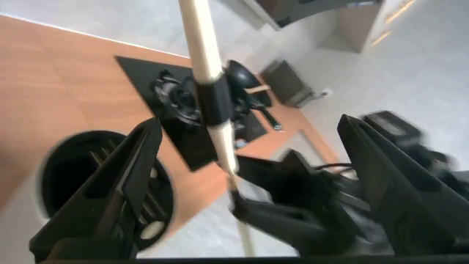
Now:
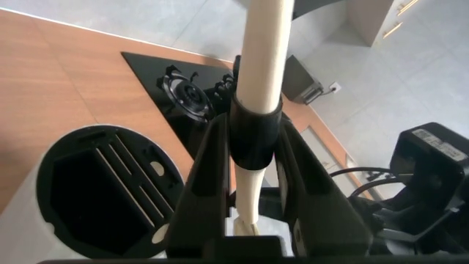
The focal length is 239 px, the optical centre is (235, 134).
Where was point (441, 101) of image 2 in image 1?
[426, 107]
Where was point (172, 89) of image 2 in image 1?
[165, 93]
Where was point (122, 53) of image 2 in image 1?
[116, 57]
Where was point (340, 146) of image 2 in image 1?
[330, 149]
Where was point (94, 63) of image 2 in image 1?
[89, 67]
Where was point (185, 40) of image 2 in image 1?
[178, 45]
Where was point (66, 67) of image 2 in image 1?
[61, 71]
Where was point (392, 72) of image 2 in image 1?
[380, 78]
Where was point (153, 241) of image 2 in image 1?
[142, 237]
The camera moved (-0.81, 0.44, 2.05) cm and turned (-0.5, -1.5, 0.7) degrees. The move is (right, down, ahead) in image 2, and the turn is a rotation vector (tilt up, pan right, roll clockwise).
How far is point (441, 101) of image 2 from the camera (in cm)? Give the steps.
Same point in image 1: (426, 107)
Lens distortion: small
Corrected for the turn = (426, 107) rotated by (0.5, 1.5, -0.7) degrees = (436, 102)
Parallax in x = 436 - 441 = -5 px, too small to triangulate
Depth ~ 145.2 cm
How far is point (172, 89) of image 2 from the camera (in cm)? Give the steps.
Same point in image 1: (165, 93)
Lens distortion: small
Corrected for the turn = (165, 93) rotated by (0.5, 1.5, -0.7) degrees = (171, 92)
Parallax in y = 92 - 89 = 3 px, too small to triangulate
Depth ~ 65.2 cm
